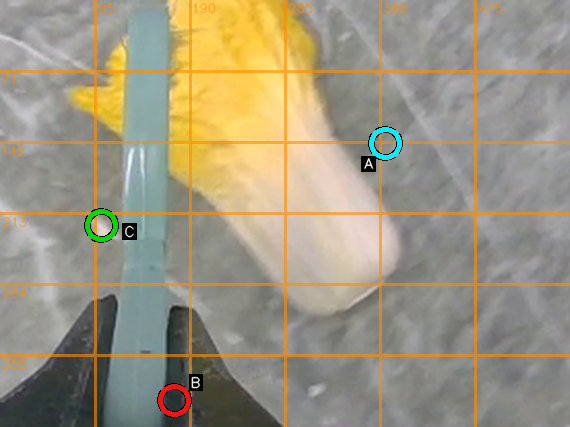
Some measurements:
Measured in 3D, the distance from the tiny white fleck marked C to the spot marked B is 0.414 m.
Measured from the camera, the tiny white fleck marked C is 0.496 m away.
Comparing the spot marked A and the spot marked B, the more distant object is the spot marked A.
